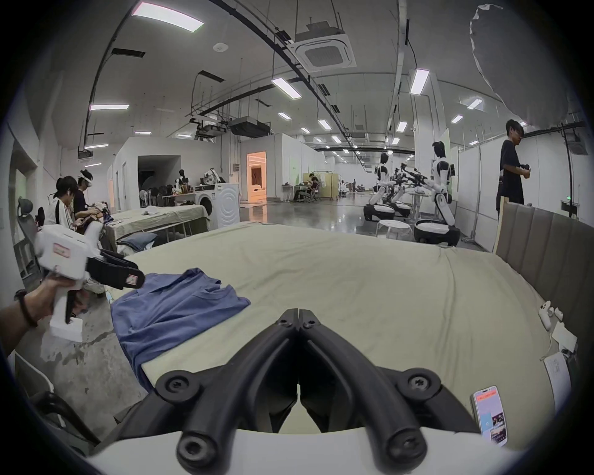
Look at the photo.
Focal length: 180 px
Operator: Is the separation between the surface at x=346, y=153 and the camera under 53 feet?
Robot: yes
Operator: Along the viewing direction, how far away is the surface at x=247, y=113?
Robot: 22.6 feet
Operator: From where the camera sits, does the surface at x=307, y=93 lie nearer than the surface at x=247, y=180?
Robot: yes
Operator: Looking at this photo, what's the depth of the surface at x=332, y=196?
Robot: 25.7 feet
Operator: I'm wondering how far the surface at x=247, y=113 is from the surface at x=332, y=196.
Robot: 19.0 feet
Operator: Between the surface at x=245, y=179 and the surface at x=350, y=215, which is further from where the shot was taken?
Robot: the surface at x=245, y=179
